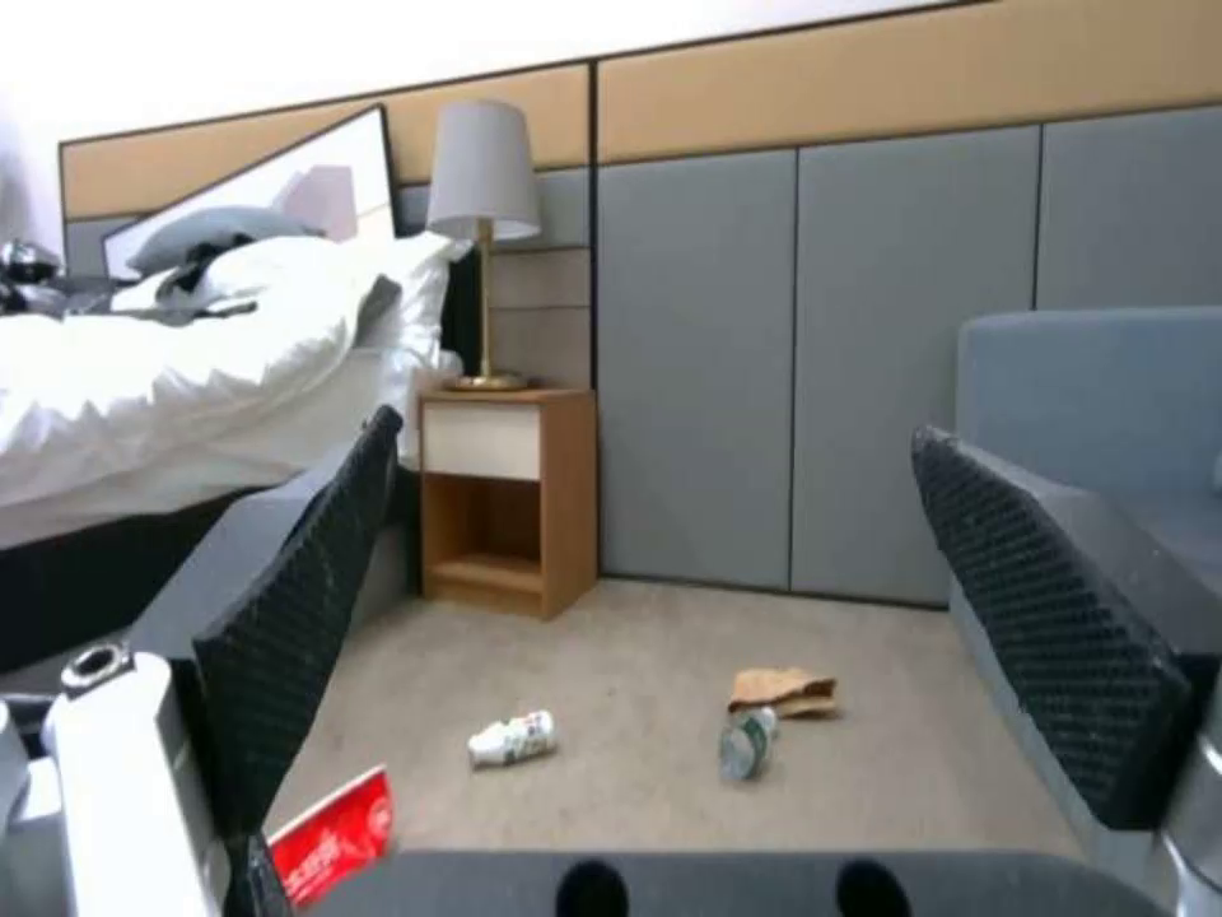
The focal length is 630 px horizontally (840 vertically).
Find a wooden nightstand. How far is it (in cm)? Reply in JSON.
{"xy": [507, 460], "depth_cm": 152.1}
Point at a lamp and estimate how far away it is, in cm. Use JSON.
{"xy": [481, 199], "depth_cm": 154.8}
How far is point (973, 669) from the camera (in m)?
1.23
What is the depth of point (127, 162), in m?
2.21
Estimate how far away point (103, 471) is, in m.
0.87
